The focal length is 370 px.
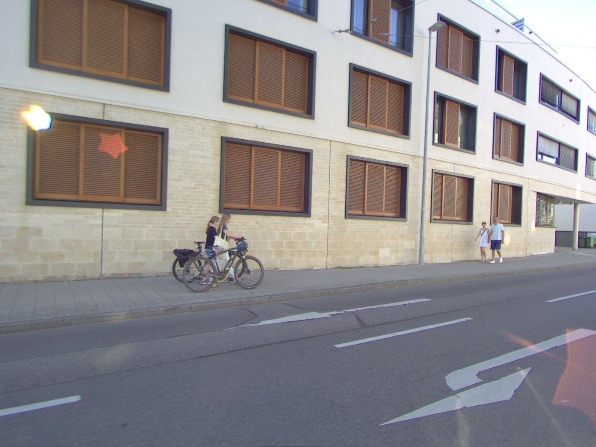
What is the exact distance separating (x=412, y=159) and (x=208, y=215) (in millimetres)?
8863

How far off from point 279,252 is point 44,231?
6042mm

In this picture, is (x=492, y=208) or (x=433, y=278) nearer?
(x=433, y=278)

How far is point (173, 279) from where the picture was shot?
8670mm

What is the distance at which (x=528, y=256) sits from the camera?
18.6m

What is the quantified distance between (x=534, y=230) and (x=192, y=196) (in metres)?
19.7

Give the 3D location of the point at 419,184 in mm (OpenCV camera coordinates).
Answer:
(4785, -1465, 14462)

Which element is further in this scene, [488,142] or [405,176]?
[488,142]

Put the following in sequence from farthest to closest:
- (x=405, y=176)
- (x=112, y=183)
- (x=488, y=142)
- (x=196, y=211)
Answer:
(x=488, y=142), (x=405, y=176), (x=196, y=211), (x=112, y=183)

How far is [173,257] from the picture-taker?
970cm

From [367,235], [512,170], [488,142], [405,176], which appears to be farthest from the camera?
[512,170]

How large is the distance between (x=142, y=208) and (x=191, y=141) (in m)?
2.15

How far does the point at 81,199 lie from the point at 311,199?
6.40 metres

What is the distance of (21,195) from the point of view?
818 cm

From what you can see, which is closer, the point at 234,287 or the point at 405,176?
the point at 234,287

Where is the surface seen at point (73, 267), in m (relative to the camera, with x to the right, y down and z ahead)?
(-5.34, 1.01, 8.66)

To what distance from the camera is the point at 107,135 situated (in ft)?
29.7

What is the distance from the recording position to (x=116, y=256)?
29.7 feet

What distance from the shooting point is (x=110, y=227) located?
900 cm

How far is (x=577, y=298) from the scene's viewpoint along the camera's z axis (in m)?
8.41

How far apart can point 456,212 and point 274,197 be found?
9294 mm

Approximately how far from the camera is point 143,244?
937 centimetres

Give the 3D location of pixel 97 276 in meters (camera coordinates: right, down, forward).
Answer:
(-4.88, 1.24, 8.87)
